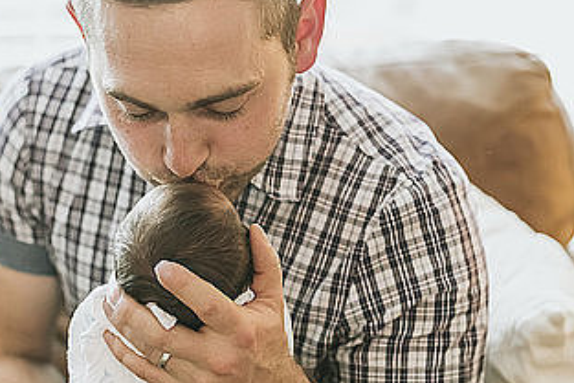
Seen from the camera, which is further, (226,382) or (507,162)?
(507,162)

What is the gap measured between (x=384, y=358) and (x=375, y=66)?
1.98ft

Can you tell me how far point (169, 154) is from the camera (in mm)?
1209

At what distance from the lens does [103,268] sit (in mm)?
1484

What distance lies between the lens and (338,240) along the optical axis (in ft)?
4.51

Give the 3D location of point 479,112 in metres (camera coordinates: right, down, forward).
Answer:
(0.28, -0.11, 1.77)

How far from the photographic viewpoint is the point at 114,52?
3.88ft

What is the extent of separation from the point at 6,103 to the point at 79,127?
12 cm

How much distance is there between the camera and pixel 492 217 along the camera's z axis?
1667 mm

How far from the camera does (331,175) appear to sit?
1397 mm

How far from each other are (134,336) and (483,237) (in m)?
0.63

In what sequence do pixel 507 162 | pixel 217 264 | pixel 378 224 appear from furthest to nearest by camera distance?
pixel 507 162
pixel 378 224
pixel 217 264

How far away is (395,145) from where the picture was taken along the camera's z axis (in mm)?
1397

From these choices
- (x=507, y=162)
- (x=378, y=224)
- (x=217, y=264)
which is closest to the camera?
(x=217, y=264)

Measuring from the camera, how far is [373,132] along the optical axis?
55.6 inches

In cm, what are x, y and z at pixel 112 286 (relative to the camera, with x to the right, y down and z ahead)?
(-17, 10, 120)

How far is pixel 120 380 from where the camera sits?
1.25m

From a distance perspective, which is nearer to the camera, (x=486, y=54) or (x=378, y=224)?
(x=378, y=224)

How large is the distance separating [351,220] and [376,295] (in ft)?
0.29

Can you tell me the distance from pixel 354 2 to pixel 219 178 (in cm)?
109

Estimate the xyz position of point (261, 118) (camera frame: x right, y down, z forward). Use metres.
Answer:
(-0.03, -0.08, 1.24)

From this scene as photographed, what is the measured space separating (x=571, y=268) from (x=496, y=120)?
0.28m

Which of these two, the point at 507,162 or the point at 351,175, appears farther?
the point at 507,162
